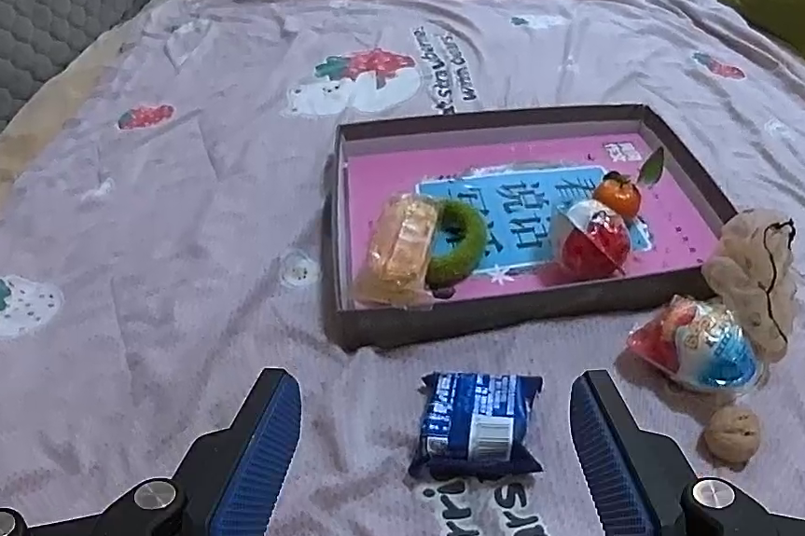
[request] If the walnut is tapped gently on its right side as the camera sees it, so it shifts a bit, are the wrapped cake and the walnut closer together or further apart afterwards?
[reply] closer together
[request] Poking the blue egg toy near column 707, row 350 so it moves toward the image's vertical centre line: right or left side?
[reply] right
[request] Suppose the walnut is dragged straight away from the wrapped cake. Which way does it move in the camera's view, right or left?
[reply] right
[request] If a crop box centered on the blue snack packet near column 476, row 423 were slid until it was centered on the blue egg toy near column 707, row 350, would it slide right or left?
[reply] right
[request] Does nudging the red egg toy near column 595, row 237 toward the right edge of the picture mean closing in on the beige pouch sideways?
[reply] yes
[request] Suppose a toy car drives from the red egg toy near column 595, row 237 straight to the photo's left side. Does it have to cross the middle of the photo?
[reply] yes
